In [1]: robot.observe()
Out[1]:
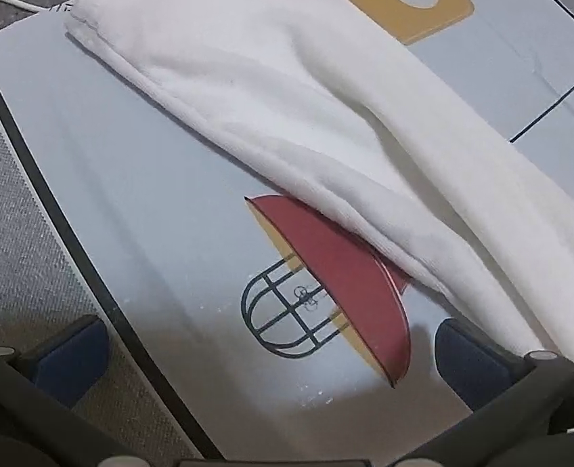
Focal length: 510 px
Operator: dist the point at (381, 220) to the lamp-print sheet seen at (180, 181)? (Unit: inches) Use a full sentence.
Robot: The actual distance between the point at (381, 220) and the lamp-print sheet seen at (180, 181) is close to 2.9 inches.
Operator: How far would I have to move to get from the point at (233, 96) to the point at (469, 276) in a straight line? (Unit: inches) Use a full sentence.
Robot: The vector from the point at (233, 96) to the point at (469, 276) has a length of 4.5 inches.
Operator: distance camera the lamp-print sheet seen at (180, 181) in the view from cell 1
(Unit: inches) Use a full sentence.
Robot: The range from the camera to the lamp-print sheet seen at (180, 181) in the view from cell 1 is 6.8 inches.
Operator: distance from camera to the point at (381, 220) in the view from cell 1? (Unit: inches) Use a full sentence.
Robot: Looking through the camera, the point at (381, 220) in the view from cell 1 is about 7.1 inches away.
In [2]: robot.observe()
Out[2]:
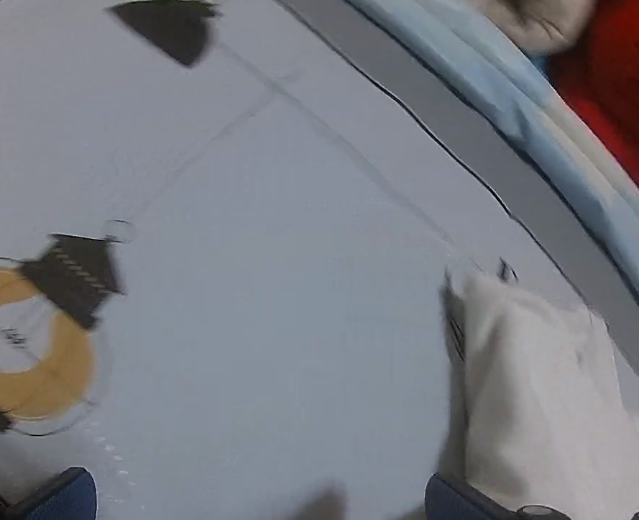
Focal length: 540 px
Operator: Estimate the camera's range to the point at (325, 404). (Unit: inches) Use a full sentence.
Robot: From where the picture was taken, the point at (325, 404) is about 7.9 inches away.
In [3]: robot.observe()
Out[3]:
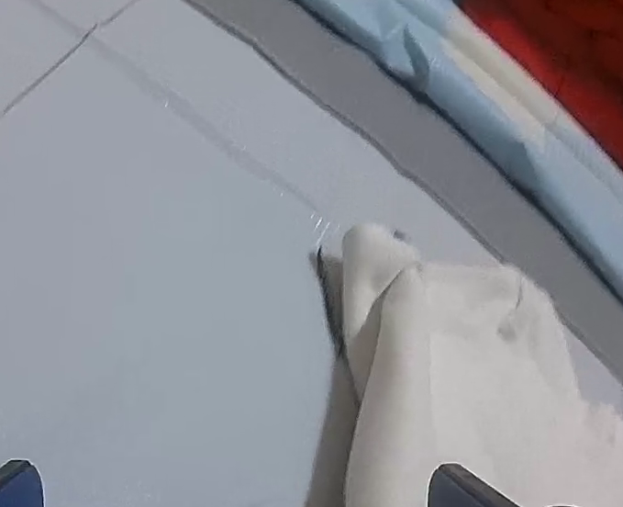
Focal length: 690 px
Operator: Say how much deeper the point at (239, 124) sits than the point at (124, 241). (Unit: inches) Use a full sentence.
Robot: From the camera, the point at (239, 124) is more distant than the point at (124, 241) by 3.0 inches.
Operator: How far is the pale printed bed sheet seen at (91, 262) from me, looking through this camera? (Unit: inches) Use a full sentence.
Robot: The pale printed bed sheet seen at (91, 262) sits 8.2 inches from the camera.
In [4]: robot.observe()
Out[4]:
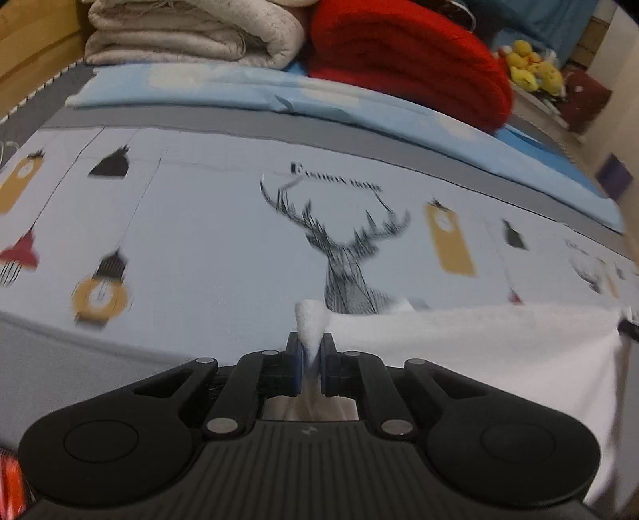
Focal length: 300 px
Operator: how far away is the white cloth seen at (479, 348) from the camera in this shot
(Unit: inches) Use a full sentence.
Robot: From the lens, the white cloth seen at (479, 348) is about 9.8 inches away.
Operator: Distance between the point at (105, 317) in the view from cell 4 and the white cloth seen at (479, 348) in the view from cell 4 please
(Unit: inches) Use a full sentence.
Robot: Between the point at (105, 317) in the view from cell 4 and the white cloth seen at (479, 348) in the view from cell 4, the distance is 13.4 inches.
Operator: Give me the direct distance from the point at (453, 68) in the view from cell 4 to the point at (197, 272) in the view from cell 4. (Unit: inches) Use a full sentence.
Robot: The real-world distance between the point at (453, 68) in the view from cell 4 and the point at (197, 272) in the view from cell 4 is approximately 26.6 inches.
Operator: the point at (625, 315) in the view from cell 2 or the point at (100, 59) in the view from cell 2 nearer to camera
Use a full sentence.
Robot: The point at (625, 315) in the view from cell 2 and the point at (100, 59) in the view from cell 2 differ in depth, and the closer of them is the point at (100, 59) in the view from cell 2.
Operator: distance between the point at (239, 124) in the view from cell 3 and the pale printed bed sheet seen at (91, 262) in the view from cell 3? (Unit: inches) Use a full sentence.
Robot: The pale printed bed sheet seen at (91, 262) in the view from cell 3 lies at a distance from the point at (239, 124) in the view from cell 3 of about 4.5 inches.
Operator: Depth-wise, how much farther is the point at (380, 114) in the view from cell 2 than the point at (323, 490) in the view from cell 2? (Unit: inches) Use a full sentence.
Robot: Compared with the point at (323, 490) in the view from cell 2, the point at (380, 114) in the view from cell 2 is farther from the lens by 5.6 inches.
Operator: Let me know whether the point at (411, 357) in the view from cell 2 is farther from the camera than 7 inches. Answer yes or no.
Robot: Yes.
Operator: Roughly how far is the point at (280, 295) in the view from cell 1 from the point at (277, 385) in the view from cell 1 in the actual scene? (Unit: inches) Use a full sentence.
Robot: A string stretched from the point at (280, 295) in the view from cell 1 to the point at (277, 385) in the view from cell 1 would measure 1.2 inches.
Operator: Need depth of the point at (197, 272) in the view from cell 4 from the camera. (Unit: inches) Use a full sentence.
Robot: From the lens, the point at (197, 272) in the view from cell 4 is about 9.7 inches away.
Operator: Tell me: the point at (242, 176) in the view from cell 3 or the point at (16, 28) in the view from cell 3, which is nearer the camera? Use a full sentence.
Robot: Between the point at (16, 28) in the view from cell 3 and the point at (242, 176) in the view from cell 3, the nearer to the camera turns out to be the point at (16, 28) in the view from cell 3.
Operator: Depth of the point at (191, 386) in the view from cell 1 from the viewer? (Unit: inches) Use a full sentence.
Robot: Looking through the camera, the point at (191, 386) in the view from cell 1 is about 5.8 inches away.
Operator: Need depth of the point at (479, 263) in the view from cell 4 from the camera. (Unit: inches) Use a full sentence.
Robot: The scene depth at the point at (479, 263) in the view from cell 4 is 13.6 inches.
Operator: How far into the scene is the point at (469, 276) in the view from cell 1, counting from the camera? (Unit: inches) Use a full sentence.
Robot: The distance between the lens and the point at (469, 276) in the view from cell 1 is 7.0 inches.
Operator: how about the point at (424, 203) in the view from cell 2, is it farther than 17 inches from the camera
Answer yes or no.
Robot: No.
